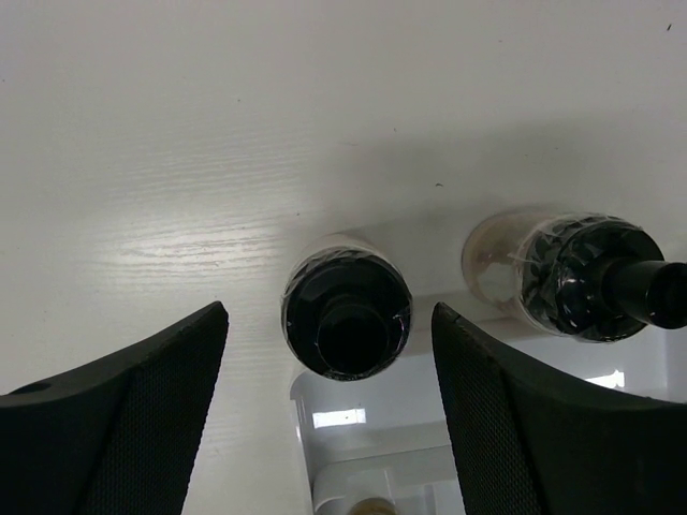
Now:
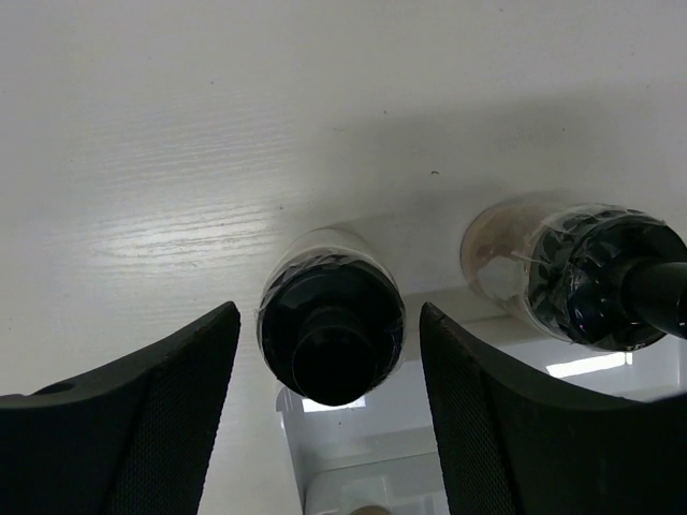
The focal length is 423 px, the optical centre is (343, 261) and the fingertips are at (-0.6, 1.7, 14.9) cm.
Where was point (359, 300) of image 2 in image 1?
[372, 289]
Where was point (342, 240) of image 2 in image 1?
[356, 242]
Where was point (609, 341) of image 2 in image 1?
[592, 332]
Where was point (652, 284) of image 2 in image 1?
[628, 279]
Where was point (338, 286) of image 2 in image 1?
[353, 278]
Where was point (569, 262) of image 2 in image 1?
[557, 260]
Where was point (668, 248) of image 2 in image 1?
[643, 249]
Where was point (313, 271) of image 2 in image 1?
[333, 264]
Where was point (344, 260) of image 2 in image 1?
[359, 254]
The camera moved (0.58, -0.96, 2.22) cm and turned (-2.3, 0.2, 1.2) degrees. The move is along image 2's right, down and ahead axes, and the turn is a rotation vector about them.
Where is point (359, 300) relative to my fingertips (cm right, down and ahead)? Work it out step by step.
In image 1: (372, 289)
Lens distortion: small
With the camera's turn undone = (372, 289) rotated by (2.3, -0.2, -1.2) degrees = (371, 271)
Shift in y = 271 - 300 = -29 px
Pixels from centre = 271 - 261 = 10 px
Depth = (focal length * move down - pixels from centre * move ahead) / shift = (423 * (-0.96) - 10 * 2.22) / (-29) = (-406.08 - 22.2) / (-29) = -428.28 / (-29) = 14.8 cm
Right of the camera = (x - centre x) * depth / focal length = (359 - 343) * 14.8 / 423 = 0.6 cm
Down from the camera = (y - centre y) * depth / focal length = (300 - 261) * 14.8 / 423 = 1.4 cm
Offset = (right, down, depth) - fingertips = (0.6, 1.4, 14.8) - (-0.6, 1.7, 14.9) = (1.2, -0.3, -0.1) cm
Between the fingers? yes
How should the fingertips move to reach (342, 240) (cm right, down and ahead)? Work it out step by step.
In image 1: (356, 242)
Lens distortion: small, but the shift is too small to rely on once the turn is undone
Estimated depth ~ 21.5 cm
Right of the camera = (x - centre x) * depth / focal length = (342 - 343) * 21.5 / 423 = -0.1 cm
Down from the camera = (y - centre y) * depth / focal length = (240 - 261) * 21.5 / 423 = -1.1 cm
Offset = (right, down, depth) - fingertips = (-0.1, -1.1, 21.5) - (-0.6, 1.7, 14.9) = (0.5, -2.8, 6.6) cm
Between the fingers? no
